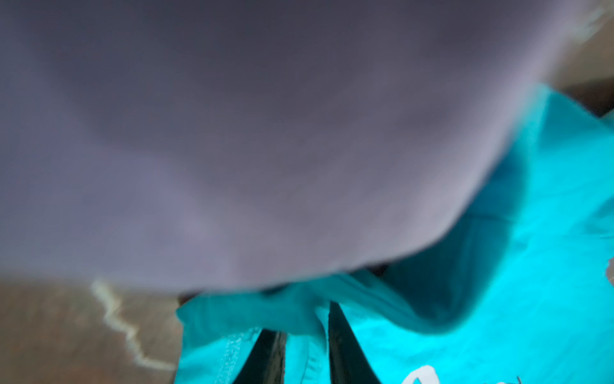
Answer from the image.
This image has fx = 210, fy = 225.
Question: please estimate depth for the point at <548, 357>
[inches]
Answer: It's about 7.0 inches away.

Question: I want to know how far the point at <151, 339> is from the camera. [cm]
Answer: Roughly 8.3 centimetres.

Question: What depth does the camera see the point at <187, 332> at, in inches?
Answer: Around 3.4 inches.

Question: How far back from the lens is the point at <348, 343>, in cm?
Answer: 6.9 centimetres, roughly.

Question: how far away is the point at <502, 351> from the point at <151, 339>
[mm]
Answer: They're about 223 millimetres apart.

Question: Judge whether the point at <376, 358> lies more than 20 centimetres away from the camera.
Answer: no

